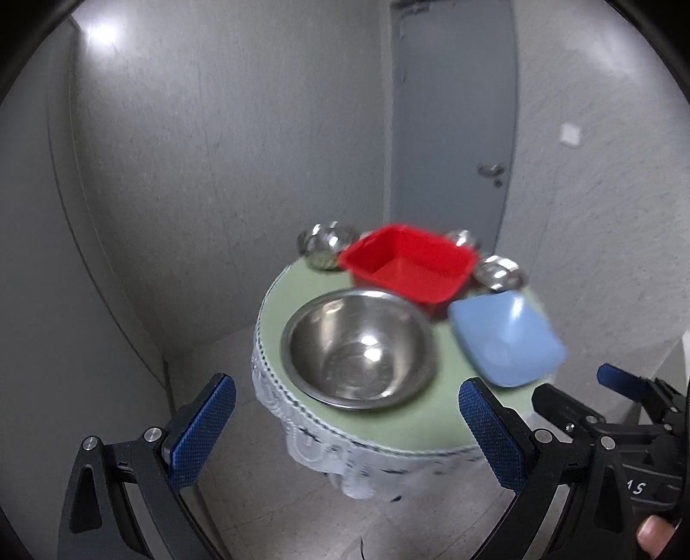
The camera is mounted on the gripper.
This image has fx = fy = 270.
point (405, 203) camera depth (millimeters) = 1520
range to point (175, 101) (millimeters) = 796
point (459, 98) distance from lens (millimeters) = 900
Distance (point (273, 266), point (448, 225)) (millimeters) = 1102
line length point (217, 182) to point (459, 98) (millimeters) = 1284
